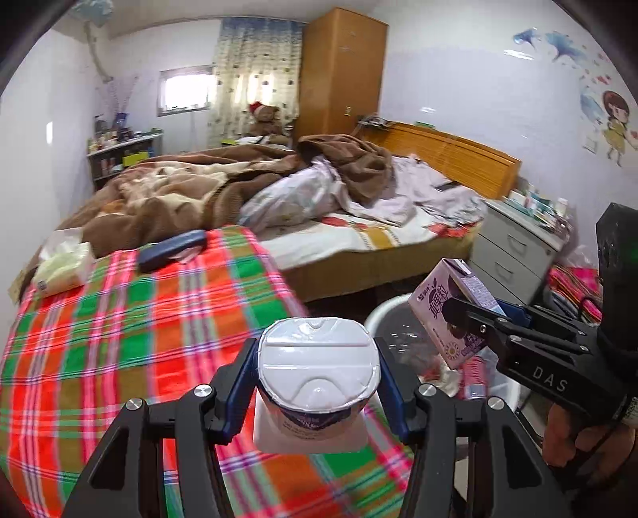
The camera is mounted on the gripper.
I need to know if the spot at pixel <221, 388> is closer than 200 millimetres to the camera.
Yes.

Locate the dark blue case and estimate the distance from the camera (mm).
<172, 249>, 375 millimetres

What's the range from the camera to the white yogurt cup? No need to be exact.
90 millimetres.

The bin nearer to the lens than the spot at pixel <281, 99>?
Yes.

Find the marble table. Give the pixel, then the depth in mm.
Marble table not visible.

